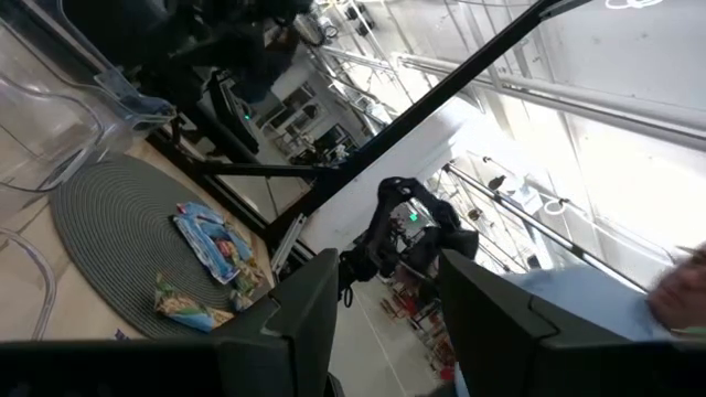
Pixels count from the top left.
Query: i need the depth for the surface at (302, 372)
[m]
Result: ~0.064 metres
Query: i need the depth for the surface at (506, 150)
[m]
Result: ~3.962 metres
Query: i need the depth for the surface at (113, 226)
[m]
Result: ~0.331 metres
